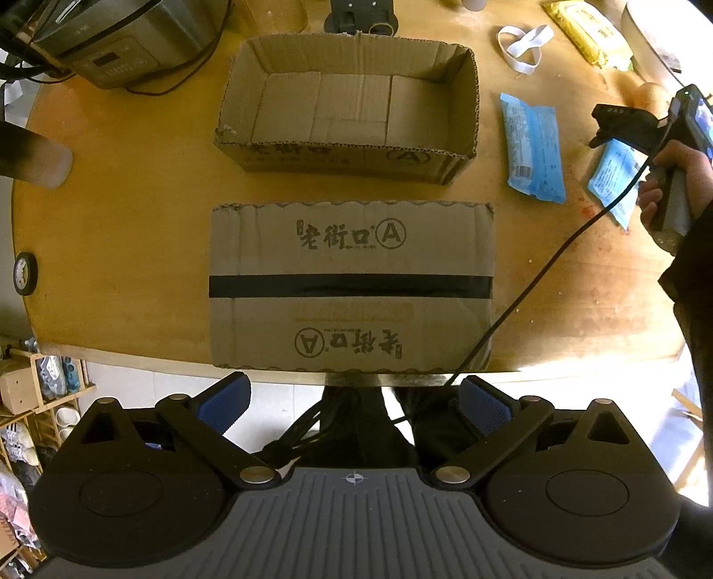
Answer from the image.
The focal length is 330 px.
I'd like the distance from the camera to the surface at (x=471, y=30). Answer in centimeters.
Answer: The depth is 29.9 centimeters.
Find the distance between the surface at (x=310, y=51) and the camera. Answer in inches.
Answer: I'd estimate 10.5 inches.
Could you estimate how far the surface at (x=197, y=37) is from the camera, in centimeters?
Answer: 25.7 centimeters from the camera.
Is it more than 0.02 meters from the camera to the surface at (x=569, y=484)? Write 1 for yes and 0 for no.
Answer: 1
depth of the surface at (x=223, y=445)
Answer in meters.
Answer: It's roughly 0.069 meters from the lens.
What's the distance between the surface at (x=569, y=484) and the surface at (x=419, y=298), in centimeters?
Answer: Close to 19.4 centimeters.
